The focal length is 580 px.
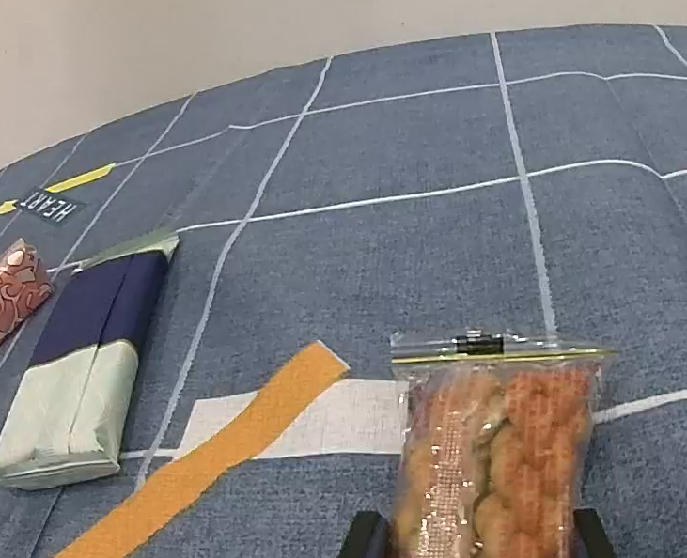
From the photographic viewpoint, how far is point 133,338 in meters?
0.20

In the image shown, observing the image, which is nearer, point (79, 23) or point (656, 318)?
point (656, 318)

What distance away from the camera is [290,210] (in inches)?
10.30

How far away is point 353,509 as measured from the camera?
134 mm

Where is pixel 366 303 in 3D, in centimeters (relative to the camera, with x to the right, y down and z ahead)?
(0.8, 0.8, 19.5)

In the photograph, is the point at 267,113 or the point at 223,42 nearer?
the point at 267,113

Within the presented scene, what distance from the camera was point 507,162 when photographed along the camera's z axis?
0.25 m

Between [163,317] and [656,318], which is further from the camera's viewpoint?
[163,317]

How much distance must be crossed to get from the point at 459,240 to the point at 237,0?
1.105 feet

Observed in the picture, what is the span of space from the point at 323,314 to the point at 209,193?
0.461 ft

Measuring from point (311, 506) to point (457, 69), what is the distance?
0.31 metres

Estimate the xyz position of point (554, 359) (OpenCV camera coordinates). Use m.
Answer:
(0.049, 0.018, 0.127)

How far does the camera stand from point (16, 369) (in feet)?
0.78

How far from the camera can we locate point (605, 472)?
0.392 feet

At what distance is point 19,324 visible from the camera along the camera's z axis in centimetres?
26.8

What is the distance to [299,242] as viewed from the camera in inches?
9.38

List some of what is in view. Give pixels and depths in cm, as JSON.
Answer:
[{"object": "twist pack", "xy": [490, 505], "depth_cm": 10.2}]

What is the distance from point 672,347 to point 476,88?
227 mm
